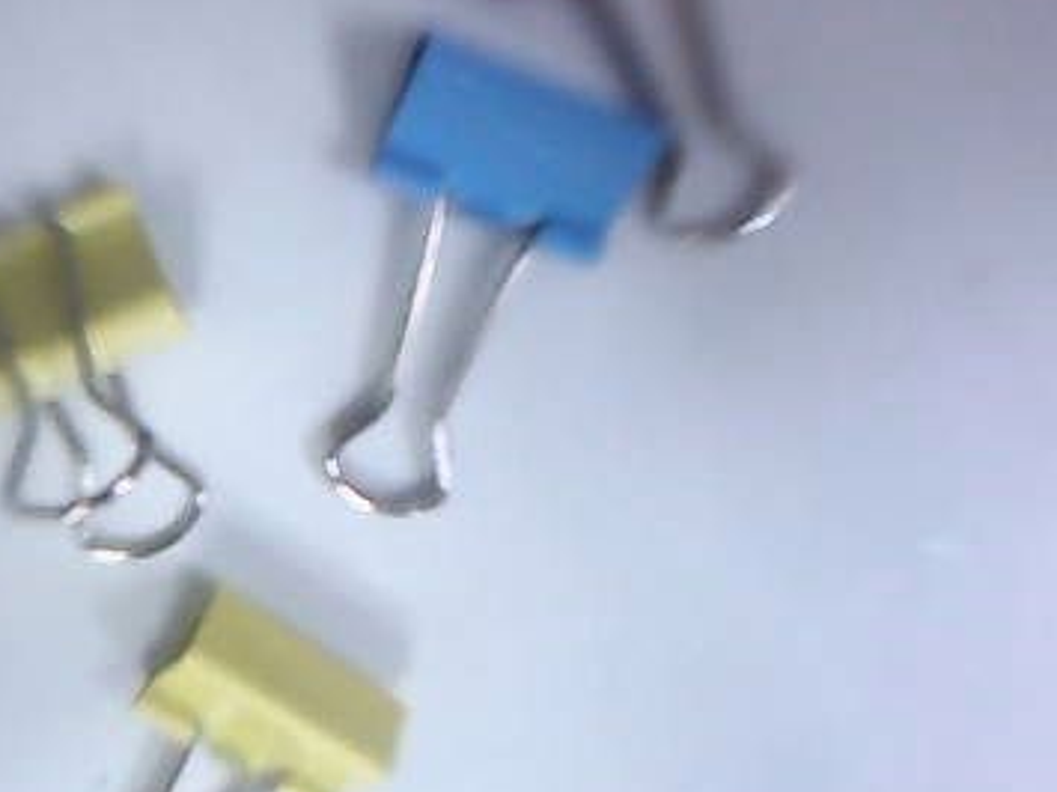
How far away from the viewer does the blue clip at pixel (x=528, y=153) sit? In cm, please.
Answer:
It's roughly 13.2 cm from the lens.
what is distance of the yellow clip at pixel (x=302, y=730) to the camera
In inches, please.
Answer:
Estimated at 5.8 in.
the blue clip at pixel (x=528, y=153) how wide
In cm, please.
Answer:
I'd estimate 1.5 cm.
